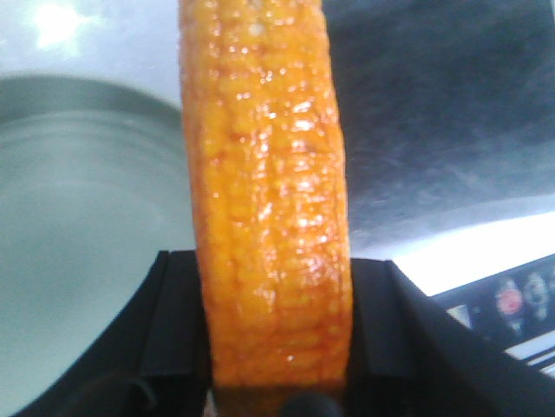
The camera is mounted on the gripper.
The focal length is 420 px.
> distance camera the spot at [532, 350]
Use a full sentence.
The camera sees the spot at [532, 350] at a depth of 8.0 inches.
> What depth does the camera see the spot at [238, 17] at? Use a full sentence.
By my estimate, the spot at [238, 17] is 3.3 inches from the camera.
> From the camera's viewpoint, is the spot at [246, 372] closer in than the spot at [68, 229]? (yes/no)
yes
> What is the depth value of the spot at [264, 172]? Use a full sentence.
Along the camera's viewing axis, the spot at [264, 172] is 3.2 inches out.
